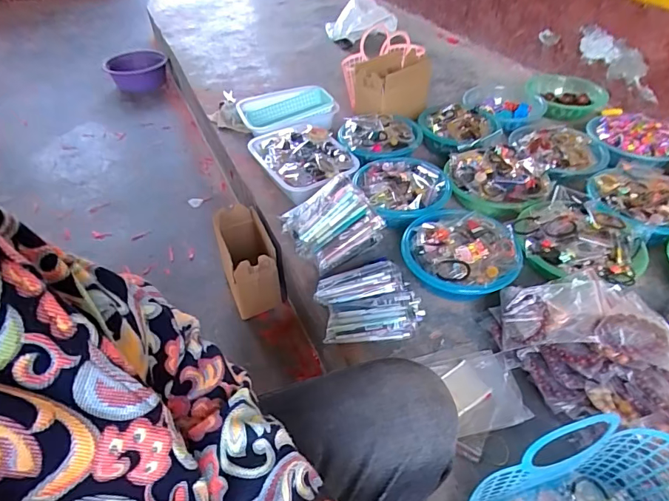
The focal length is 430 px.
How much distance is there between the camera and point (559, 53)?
1.473 m

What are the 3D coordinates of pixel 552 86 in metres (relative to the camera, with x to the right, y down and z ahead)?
(0.708, -0.535, 1.399)

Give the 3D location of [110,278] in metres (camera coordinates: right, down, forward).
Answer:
(-0.151, 0.019, 0.290)

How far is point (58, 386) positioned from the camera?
17.5cm

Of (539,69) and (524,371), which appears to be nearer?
(524,371)

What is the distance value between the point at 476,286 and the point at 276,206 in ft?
1.777

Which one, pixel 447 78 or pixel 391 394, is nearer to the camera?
pixel 391 394

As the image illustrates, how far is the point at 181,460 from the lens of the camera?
210 millimetres

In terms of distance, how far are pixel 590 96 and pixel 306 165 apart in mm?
943

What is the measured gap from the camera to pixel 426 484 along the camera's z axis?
44.7cm

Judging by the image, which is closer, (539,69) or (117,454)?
(117,454)

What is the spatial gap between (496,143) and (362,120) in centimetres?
36.2

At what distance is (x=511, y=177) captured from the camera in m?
0.966

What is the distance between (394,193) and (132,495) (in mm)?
824

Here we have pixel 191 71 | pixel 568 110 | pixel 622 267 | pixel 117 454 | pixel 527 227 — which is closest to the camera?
pixel 117 454

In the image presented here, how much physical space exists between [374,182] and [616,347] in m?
0.560

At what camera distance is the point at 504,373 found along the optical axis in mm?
717

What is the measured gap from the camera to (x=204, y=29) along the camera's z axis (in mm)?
2094

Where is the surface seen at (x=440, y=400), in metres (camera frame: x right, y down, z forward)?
(0.109, 0.155, 0.442)

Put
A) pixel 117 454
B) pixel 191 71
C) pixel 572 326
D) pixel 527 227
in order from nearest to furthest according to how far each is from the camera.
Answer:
1. pixel 117 454
2. pixel 572 326
3. pixel 527 227
4. pixel 191 71

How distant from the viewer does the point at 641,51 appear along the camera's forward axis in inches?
49.23

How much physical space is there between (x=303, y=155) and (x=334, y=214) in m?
0.293

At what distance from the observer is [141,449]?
0.190 m
